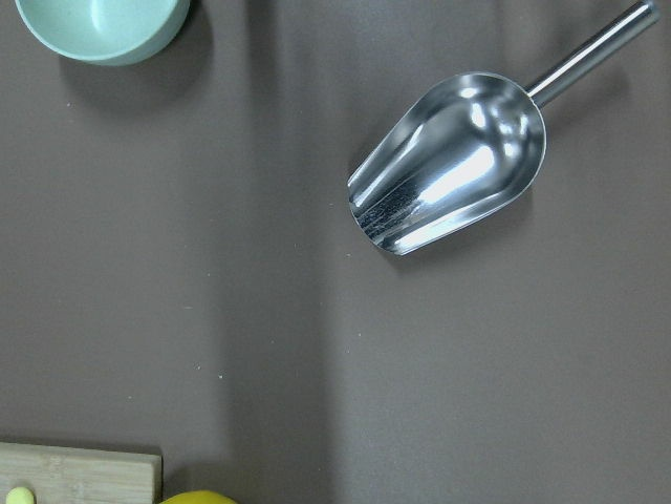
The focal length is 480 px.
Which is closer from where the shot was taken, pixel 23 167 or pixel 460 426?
pixel 460 426

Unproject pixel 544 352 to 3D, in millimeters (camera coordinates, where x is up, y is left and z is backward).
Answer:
(-79, -160, -374)

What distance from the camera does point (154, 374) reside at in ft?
1.324

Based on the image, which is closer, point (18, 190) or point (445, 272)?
point (445, 272)

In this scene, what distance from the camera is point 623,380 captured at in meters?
0.369

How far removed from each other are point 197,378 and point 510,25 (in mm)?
378

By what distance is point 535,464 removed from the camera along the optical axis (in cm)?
37.4

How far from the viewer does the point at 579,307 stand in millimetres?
372

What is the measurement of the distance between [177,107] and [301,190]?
0.126 m

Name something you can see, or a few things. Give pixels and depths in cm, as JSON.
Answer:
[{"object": "pale green bowl", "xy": [100, 26], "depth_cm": 40.3}, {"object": "metal scoop", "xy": [452, 163], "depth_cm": 35.6}]

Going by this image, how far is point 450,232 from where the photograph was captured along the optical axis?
35.8 cm

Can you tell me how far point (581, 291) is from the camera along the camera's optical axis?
37.2 centimetres

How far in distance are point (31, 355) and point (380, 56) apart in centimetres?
38.5

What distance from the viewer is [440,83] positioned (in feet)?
1.149

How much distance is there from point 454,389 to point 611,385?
0.118 meters

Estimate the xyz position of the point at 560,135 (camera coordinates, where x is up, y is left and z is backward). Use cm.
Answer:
(8.9, -17.3, -37.5)

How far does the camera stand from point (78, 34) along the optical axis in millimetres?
392

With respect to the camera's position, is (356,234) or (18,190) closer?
(356,234)
